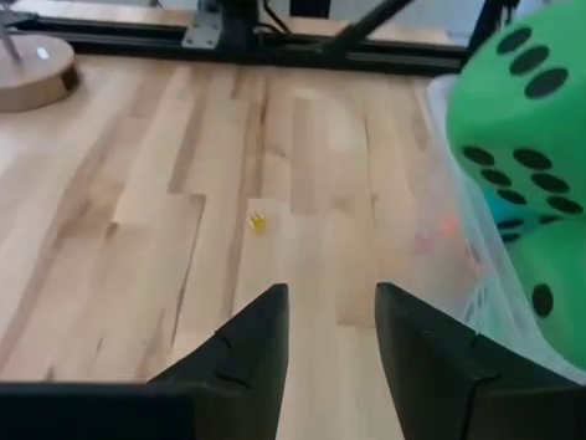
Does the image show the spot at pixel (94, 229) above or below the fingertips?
Above

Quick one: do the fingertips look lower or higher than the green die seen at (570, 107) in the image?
Lower

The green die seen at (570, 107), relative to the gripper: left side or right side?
Right

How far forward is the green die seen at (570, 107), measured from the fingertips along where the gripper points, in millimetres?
69 millimetres

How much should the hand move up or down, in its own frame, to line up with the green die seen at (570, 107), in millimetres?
46 millimetres up

